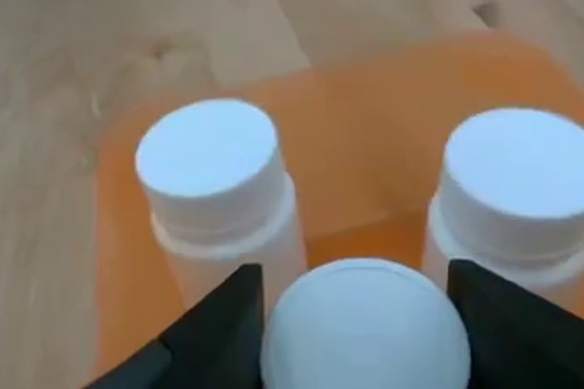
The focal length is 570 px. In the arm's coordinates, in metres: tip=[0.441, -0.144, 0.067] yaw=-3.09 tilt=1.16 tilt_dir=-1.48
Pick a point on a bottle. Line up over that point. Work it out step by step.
Bottle: pixel (365, 356)
Spot straight below the gripper: (351, 280)
Offset right in the image ≈ 0.001 m
Offset up in the image ≈ -0.022 m
Image right, in the arm's axes = (cos(yaw), sin(yaw)) = (cos(-3.09), sin(-3.09)) = (-0.999, -0.052)
Image up, in the arm's axes = (-sin(yaw), cos(yaw)) = (0.052, -0.999)
Move = offset right × image right + offset up × image up = 0.001 × (-0.999, -0.052) + (-0.022) × (0.052, -0.999) = (-0.002, 0.022) m
New position = tip + move = (0.441, -0.144) + (-0.002, 0.022) = (0.439, -0.122) m
Length of the move = √((-0.002)² + 0.022²) = 0.022 m
Already lined up (within 0.02 m)? 0.022 ≥ 0.02, so no
